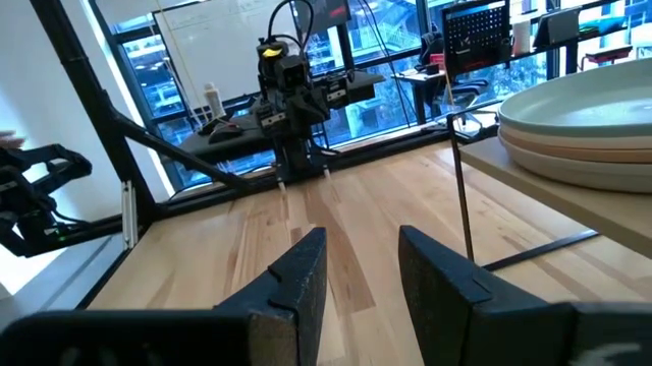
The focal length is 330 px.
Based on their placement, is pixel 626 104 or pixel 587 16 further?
pixel 587 16

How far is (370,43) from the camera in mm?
3375

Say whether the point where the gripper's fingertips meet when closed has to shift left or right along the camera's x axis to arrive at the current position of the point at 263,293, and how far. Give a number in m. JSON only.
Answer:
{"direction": "left", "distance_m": 0.023}

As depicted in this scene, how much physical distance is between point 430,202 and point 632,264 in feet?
0.85

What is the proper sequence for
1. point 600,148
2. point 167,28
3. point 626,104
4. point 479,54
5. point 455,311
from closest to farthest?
point 455,311
point 600,148
point 626,104
point 479,54
point 167,28

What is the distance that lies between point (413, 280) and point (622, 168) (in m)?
0.17

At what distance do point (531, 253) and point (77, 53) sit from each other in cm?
82.0

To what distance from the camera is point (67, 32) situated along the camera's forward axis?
604 millimetres

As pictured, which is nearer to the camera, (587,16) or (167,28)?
(587,16)

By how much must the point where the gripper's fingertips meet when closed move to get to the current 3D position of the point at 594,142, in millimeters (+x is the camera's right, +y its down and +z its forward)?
(137, -41, 74)

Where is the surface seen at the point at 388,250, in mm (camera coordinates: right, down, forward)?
(77, 90, 445)

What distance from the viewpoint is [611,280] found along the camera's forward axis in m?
0.32

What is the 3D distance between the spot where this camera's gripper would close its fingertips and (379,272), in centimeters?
31.6

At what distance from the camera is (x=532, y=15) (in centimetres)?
236.6

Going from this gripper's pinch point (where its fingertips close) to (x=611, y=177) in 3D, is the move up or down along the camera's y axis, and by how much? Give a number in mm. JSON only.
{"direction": "up", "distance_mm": 22}

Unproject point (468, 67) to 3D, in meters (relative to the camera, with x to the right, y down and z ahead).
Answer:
(0.964, -0.823, 2.325)

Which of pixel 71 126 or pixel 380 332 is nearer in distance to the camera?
pixel 380 332

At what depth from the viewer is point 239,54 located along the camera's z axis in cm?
304.7

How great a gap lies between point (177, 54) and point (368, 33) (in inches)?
72.95

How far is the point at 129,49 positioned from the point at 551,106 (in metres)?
3.73

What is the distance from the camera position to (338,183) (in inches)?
27.97

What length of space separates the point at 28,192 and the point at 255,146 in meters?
0.57

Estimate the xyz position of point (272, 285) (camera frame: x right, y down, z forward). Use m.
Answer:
(-0.012, 0.020, 0.065)

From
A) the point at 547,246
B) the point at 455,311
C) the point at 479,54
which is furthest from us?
the point at 479,54

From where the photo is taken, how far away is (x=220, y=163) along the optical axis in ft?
3.58

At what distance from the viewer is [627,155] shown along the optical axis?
6.82 inches

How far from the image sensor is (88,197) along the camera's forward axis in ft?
8.24
